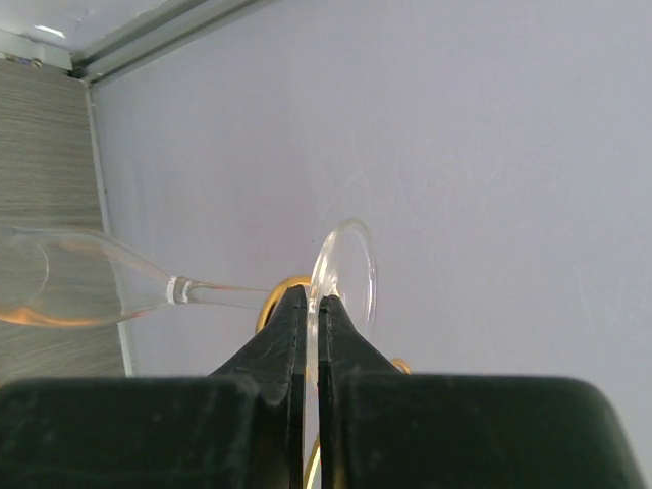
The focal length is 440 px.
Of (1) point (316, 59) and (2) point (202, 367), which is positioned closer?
(1) point (316, 59)

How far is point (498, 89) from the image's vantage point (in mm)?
308

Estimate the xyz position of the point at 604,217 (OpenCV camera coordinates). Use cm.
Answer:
(18.1, -1.8, 28.5)

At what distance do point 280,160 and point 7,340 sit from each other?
11.01 inches

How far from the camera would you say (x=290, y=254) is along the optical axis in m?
0.40

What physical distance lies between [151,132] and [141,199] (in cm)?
7.1

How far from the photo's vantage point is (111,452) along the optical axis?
3.0cm

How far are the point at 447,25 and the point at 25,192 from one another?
1.274ft

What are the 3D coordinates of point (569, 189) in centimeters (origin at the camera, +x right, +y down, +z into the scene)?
(16.2, -3.6, 29.3)

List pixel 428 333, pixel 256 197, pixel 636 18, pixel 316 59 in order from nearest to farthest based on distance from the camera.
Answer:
1. pixel 636 18
2. pixel 428 333
3. pixel 316 59
4. pixel 256 197

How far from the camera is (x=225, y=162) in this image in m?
0.42

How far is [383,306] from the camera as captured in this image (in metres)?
0.36

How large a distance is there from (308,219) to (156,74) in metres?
0.23

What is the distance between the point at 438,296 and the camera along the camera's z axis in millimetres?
340

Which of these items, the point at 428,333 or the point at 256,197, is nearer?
the point at 428,333

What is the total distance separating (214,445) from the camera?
0.102 ft

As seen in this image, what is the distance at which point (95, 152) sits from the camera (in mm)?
466

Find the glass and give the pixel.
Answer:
(41, 275)
